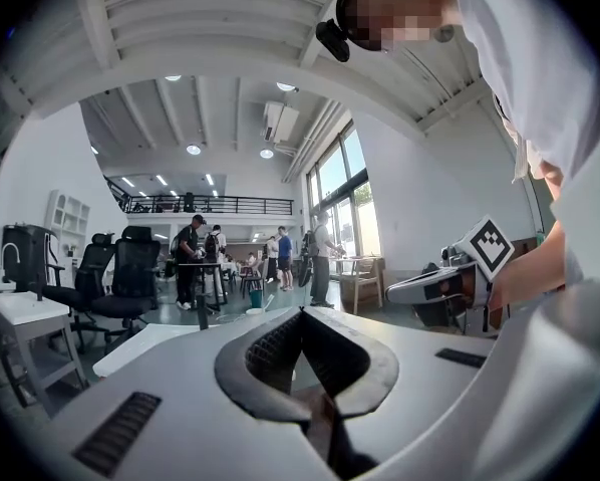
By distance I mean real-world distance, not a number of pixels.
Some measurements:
(1) what is distance between the spot at (192, 284) and the spot at (194, 278)
Solution: 0.13 m
(2) Find the distance between the spot at (300, 206) and the camera.
Solution: 6.60 m
(3) Tell me the distance from the viewpoint to the spot at (309, 176).
Solution: 6.56 m
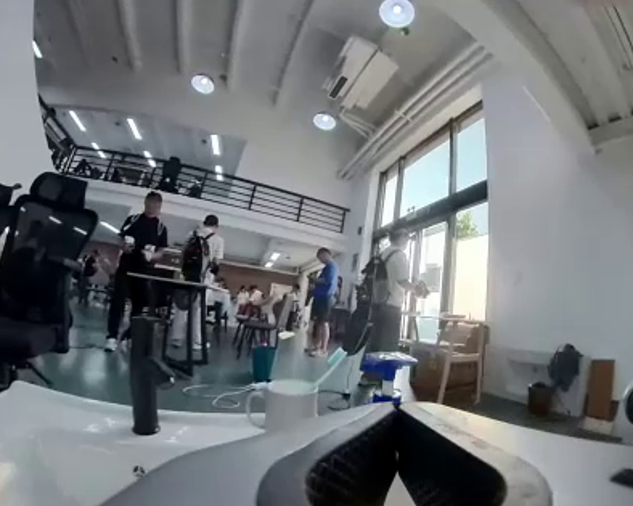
(4) what is distance between the spot at (272, 76) and the spot at (387, 297)
Solution: 6.79 m
(5) Find the distance between the spot at (299, 108) and the camera.
Solution: 6.90 m
(6) Tell me the distance from the viewpoint to the spot at (566, 265).
Solution: 1.44 m
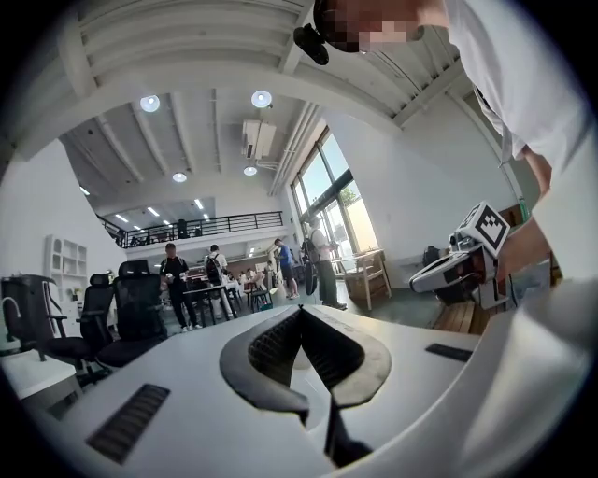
(7) what is distance between the spot at (323, 170) and the spot at (284, 201)
Solution: 2.91 m
(8) Find the distance between the spot at (251, 139) and the camera.
Solution: 4.12 m
(9) Tell me the distance from the viewpoint to the spot at (402, 154).
Solution: 1.81 m
